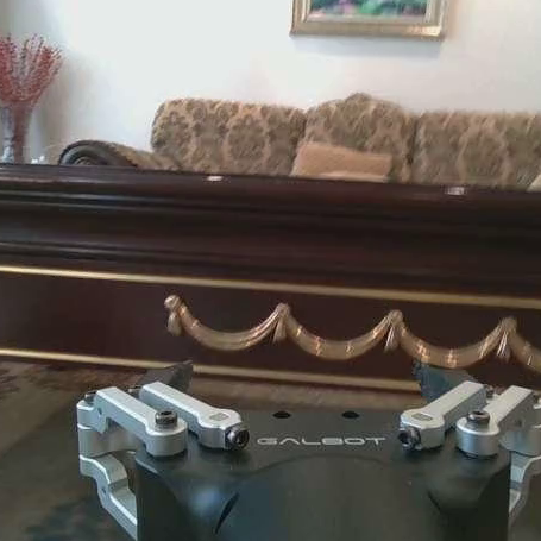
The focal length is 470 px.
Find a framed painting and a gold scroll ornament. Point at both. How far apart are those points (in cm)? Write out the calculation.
Framed painting: pixel (357, 5), depth: about 241.2 cm
Gold scroll ornament: pixel (505, 343), depth: about 44.6 cm
Gap in the image plane: about 143.8 cm
Depth gap = 241.2 - 44.6 = 196.6 cm
Distance = sqrt(gap in the image plane^2 + depth gap^2) = sqrt(143.8^2 + 196.6^2) = 243.6 cm
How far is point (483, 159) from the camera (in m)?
2.120
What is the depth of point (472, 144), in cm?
213.2
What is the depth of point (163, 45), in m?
2.537
